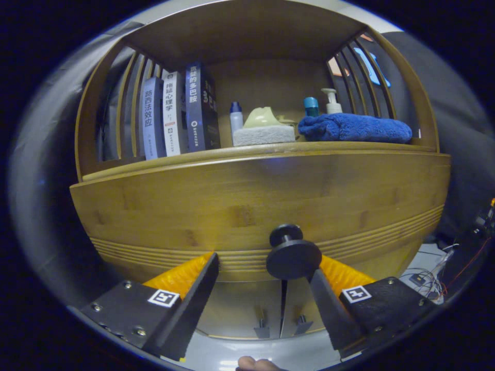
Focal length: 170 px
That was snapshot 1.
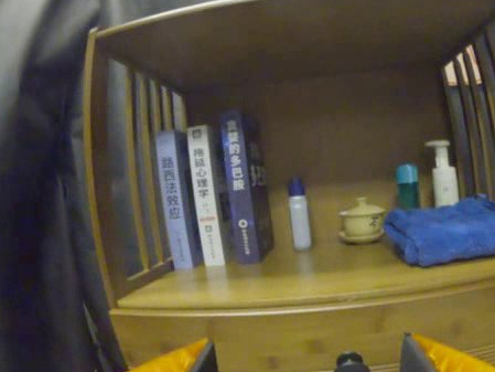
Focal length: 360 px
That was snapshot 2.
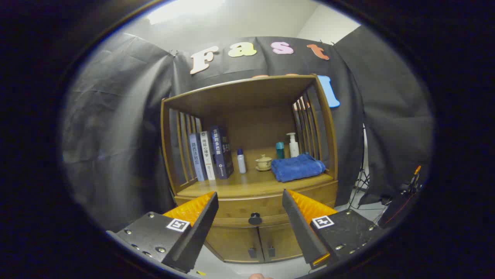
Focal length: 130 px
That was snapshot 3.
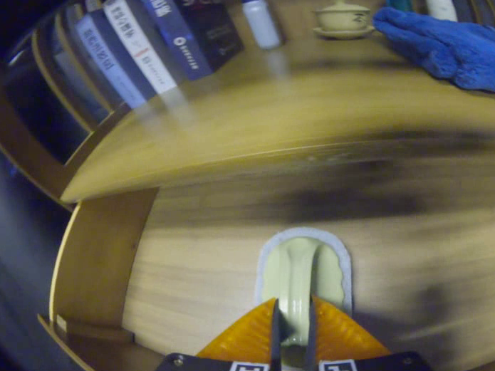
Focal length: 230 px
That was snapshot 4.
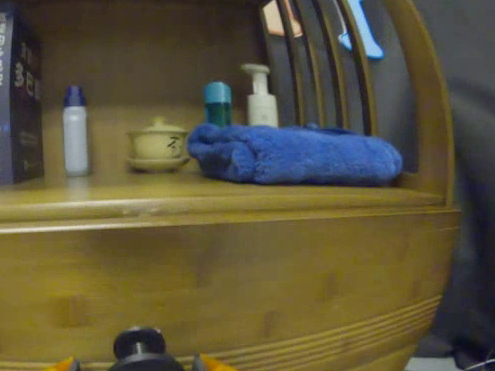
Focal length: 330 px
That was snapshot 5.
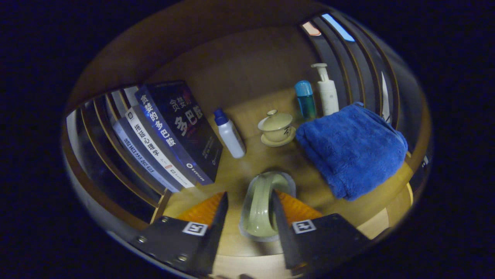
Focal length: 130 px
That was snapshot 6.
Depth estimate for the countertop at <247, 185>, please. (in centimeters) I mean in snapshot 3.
roughly 42.6cm
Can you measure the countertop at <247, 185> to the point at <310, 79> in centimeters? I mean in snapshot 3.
roughly 48.2cm
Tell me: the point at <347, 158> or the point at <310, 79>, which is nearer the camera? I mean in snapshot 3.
the point at <310, 79>
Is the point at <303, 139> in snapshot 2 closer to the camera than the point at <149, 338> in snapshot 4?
no
